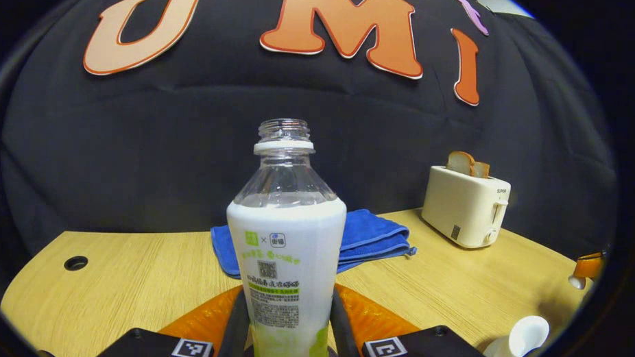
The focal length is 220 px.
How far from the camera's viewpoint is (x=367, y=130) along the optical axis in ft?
1.44

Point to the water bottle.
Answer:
(287, 264)

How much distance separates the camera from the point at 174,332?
0.202ft

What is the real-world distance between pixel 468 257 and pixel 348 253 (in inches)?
9.76

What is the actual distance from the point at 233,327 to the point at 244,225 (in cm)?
6.2

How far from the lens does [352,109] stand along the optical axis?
41.4 cm

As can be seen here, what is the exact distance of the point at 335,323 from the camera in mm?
98

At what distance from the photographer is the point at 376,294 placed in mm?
236

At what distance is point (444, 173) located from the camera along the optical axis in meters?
0.42

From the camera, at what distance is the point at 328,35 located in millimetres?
353

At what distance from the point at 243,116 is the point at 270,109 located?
0.164 ft

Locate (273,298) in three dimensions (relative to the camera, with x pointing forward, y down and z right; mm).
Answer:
(91, 66, -20)

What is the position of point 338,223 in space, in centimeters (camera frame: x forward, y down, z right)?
(9.6, 2.2, 1.0)

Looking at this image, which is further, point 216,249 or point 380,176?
point 380,176

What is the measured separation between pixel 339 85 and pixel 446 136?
1.010ft

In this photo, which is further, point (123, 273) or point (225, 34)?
point (225, 34)

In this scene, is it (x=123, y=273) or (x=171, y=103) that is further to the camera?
(x=171, y=103)

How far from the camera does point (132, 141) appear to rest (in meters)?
0.27
